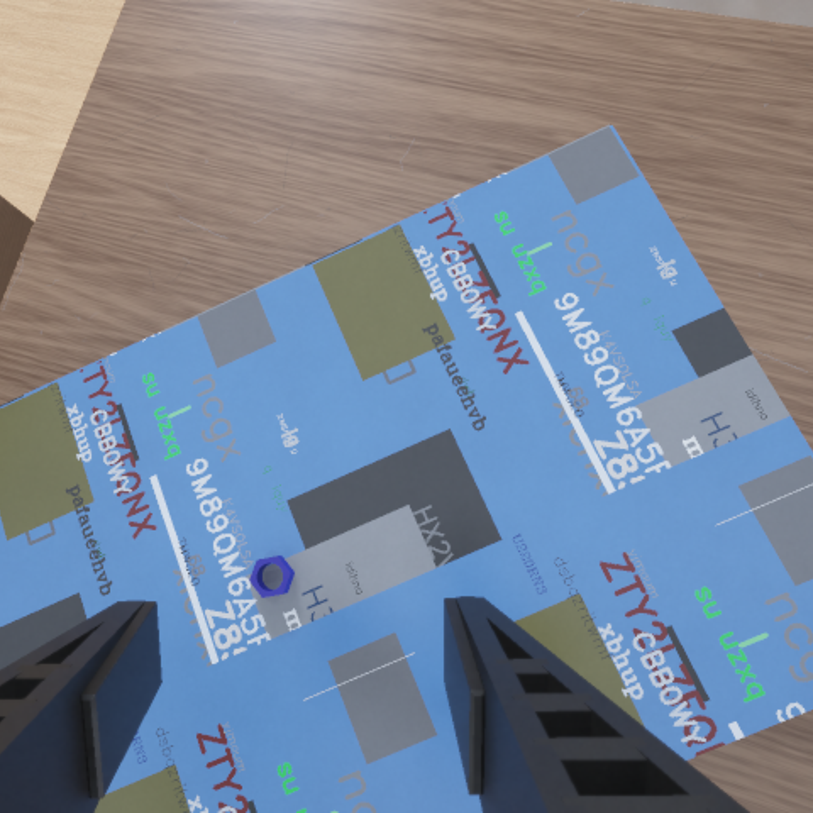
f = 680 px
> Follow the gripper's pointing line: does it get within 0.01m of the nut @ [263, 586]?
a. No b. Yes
a
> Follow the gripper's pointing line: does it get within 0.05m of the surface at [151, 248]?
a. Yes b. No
b
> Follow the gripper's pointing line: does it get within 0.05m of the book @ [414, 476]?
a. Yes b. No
a
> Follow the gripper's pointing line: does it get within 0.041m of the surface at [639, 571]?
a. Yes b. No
b
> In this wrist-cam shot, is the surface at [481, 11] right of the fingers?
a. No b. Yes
b
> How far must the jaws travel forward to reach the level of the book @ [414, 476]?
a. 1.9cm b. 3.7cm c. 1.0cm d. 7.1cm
d
